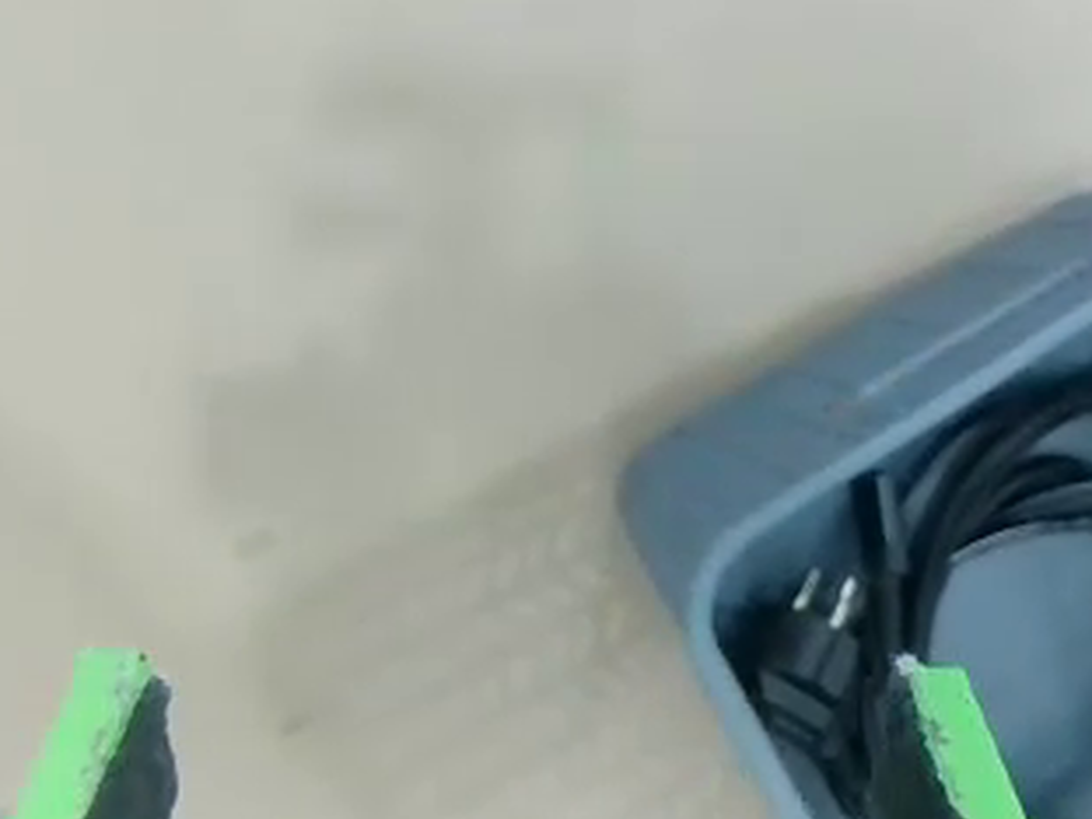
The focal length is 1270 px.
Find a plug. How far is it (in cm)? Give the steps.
Pixel: (810, 652)
Opposite edges: (801, 745), (816, 571)
Size in pixels = sqrt((816 - 801)**2 + (745 - 571)**2) = 175 px
Physical size ~ 5.4 cm
Distance = focal length * physical size / size in pixels = 1270 * 5.4 / 175 = 39.2 cm
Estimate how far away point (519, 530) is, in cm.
38.0
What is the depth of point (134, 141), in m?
0.344
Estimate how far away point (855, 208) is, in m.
0.393
